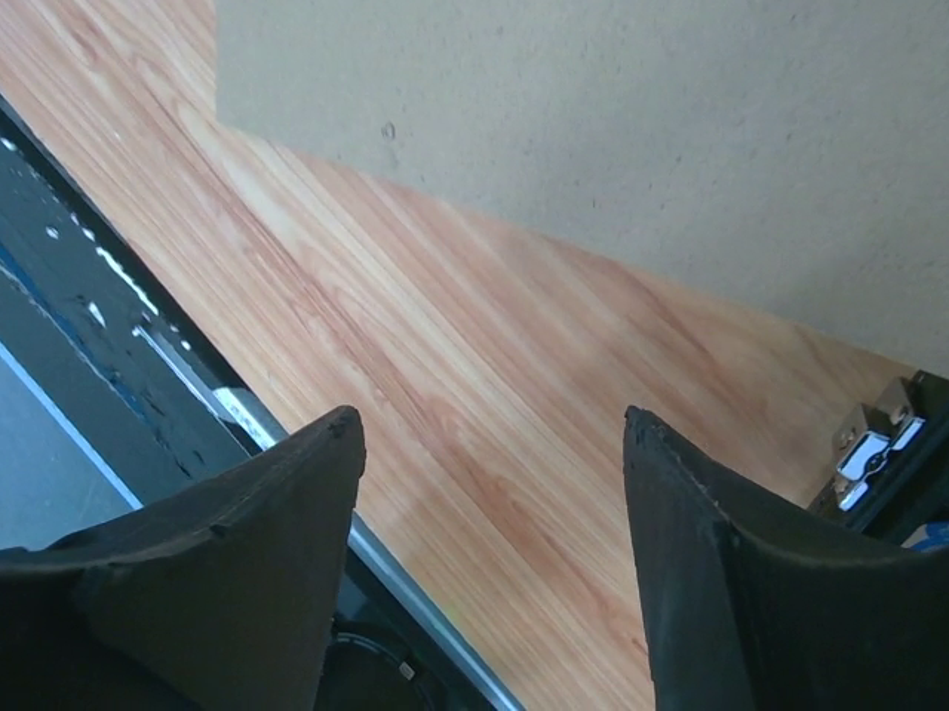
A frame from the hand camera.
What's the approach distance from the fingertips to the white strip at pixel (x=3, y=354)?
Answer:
Approx. 14.6 cm.
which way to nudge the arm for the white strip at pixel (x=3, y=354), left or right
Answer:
Going by the photo, left.
